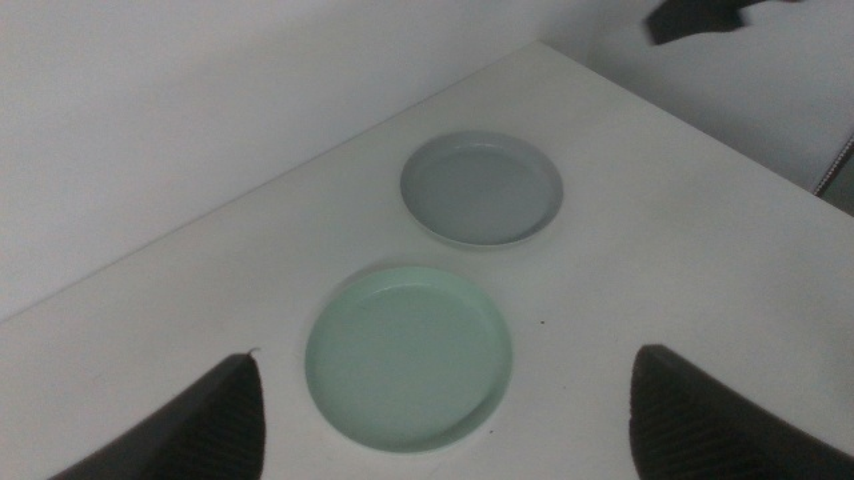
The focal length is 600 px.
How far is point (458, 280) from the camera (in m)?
0.608
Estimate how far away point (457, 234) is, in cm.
68.1
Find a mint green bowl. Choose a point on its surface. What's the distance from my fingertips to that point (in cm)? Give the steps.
Where the fingertips would meet: at (446, 397), depth ≈ 11.9 cm
Mint green bowl: at (410, 358), depth ≈ 57.0 cm
Ahead = object depth − fingertip depth = 57.0 − 11.9 = 45.1 cm
Right of the fingertips ≈ -1.9 cm
Down from the fingertips ≈ 8.0 cm
Total distance = √(ahead² + right² + down²) = √(45.1² + (-1.9)² + 8.0²) = 45.8 cm
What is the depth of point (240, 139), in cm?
67.1
